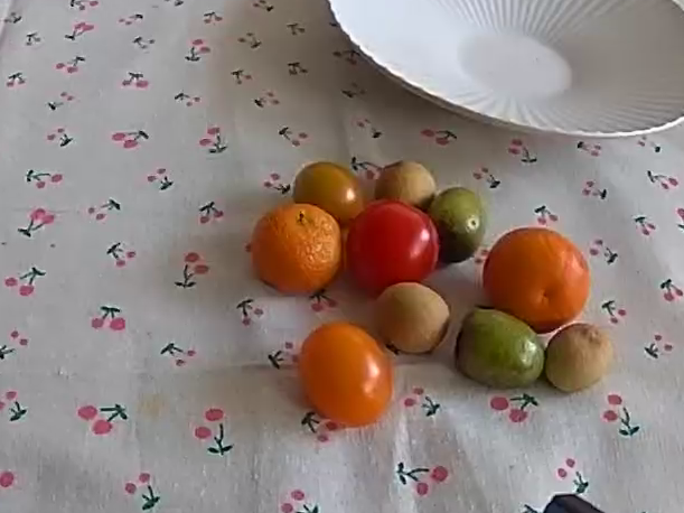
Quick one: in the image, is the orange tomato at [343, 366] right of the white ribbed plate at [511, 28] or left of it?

left

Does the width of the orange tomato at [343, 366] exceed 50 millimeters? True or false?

false

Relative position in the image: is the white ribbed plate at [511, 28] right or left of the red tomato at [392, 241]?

right

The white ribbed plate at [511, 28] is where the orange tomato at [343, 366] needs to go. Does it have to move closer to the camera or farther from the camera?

farther

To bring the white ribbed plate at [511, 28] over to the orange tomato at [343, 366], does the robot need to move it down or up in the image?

down

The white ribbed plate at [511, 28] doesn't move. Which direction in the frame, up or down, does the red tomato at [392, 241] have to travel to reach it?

up

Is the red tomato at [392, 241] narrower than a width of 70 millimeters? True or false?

true

